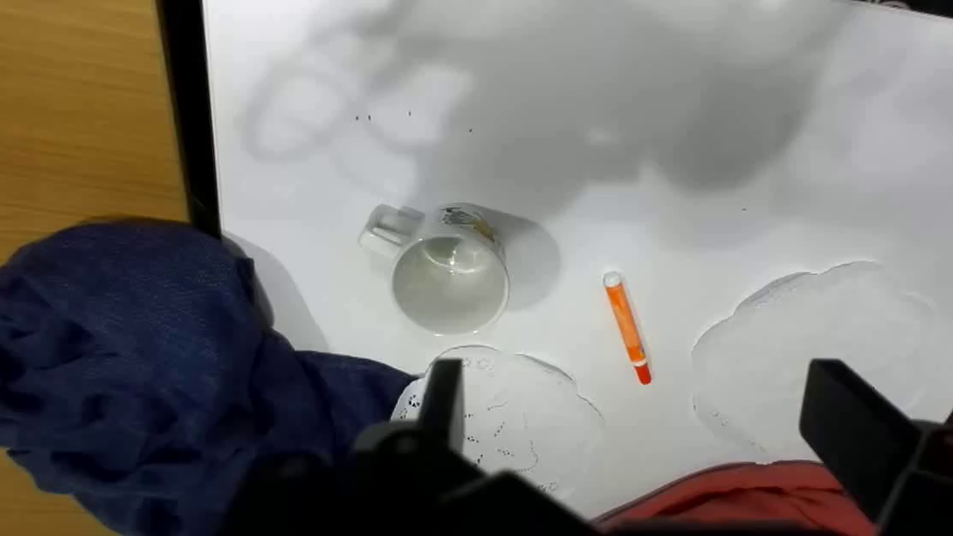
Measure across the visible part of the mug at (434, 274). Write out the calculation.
Real size ≈ 10.1 cm
Endpoints: (433, 211), (436, 332)
Size in the image = √((436 − 433)² + (332 − 211)²) = 121 px
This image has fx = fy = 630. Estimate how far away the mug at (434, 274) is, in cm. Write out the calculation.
Distance = focal length × real size / size in the image = 630 × 10.1 / 121 = 52.6 cm
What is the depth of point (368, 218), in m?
0.56
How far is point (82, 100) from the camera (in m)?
0.50
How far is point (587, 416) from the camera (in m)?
0.68
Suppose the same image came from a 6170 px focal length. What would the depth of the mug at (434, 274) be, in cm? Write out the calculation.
Distance = focal length × real size / size in the image = 6170 × 10.1 / 121 = 515.0 cm
